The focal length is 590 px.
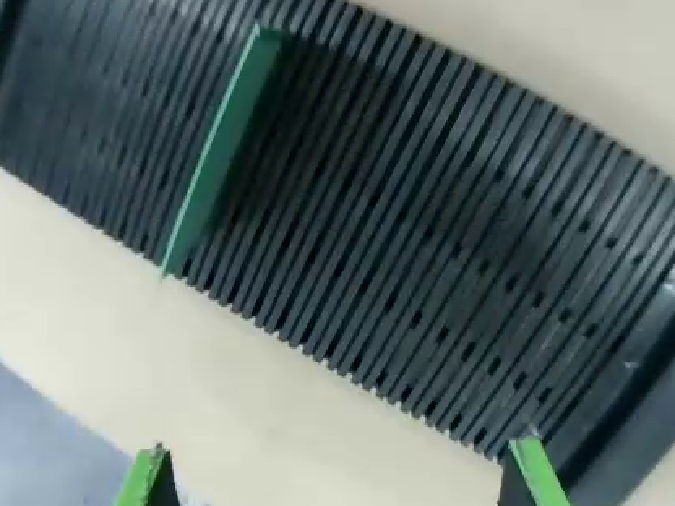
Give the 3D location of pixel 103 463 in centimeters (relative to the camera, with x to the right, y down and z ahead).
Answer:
(-69.2, 60.8, 155.7)

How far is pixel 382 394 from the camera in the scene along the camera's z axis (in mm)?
317

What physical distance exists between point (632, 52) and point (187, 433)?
1.173ft

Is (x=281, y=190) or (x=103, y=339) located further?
(x=103, y=339)

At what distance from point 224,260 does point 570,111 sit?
0.201 m

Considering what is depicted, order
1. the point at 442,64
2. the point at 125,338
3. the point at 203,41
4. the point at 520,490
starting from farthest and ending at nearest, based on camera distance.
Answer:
the point at 125,338 > the point at 203,41 > the point at 442,64 > the point at 520,490

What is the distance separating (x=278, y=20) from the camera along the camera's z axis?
284mm

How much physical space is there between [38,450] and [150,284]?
5.447ft

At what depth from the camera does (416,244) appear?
290mm

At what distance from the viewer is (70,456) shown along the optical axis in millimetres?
1598

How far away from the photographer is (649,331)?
26.2cm

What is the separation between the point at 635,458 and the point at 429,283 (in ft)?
0.461

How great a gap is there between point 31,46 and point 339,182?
0.720ft

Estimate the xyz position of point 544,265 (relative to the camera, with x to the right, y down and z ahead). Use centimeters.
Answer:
(10.0, 0.5, 27.4)

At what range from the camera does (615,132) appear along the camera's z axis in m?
0.270

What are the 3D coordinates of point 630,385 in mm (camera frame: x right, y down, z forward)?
(149, 65, 268)

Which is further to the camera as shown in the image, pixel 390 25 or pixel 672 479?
pixel 672 479

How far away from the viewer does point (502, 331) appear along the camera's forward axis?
28.9 cm

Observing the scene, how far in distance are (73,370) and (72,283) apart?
0.234 ft

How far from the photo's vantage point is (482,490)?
12.74 inches

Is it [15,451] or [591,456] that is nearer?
[591,456]

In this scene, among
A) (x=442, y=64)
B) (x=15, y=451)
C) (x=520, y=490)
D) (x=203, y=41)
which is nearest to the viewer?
(x=520, y=490)

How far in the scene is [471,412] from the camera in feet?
0.988
